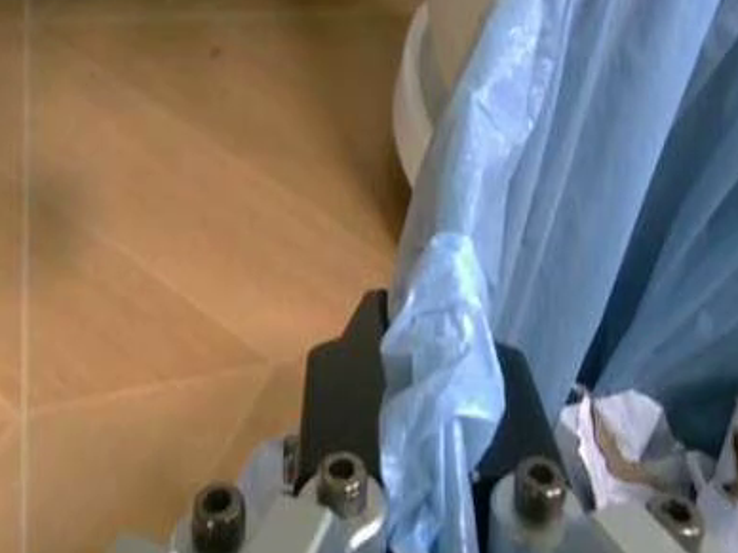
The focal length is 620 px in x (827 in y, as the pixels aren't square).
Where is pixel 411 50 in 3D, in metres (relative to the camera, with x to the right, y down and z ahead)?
(0.041, -0.164, 0.613)

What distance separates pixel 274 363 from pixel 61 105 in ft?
1.054

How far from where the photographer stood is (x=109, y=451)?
0.455 m

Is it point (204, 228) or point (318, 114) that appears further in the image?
point (318, 114)

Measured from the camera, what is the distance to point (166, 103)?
2.183ft

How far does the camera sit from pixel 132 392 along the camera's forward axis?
483 mm

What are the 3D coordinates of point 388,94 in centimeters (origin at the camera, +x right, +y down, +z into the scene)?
(2.4, -16.3, 75.1)

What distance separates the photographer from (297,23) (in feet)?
2.573

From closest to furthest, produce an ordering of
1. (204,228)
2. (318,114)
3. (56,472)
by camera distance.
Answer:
(56,472)
(204,228)
(318,114)

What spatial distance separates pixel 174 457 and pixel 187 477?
17 millimetres

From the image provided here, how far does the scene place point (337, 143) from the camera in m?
0.686

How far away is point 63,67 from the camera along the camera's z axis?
0.665 meters

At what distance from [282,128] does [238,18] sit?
6.16 inches

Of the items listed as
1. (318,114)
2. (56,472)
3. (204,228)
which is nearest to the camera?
(56,472)

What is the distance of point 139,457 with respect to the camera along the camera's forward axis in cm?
45.7

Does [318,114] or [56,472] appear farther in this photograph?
[318,114]

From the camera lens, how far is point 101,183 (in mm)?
590

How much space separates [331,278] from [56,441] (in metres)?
0.257

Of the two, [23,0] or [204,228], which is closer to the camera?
[204,228]

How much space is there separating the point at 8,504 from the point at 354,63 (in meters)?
0.526

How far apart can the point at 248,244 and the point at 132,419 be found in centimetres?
17.1

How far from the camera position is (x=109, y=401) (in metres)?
0.476

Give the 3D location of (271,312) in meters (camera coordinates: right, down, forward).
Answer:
(-0.087, 0.025, 0.550)
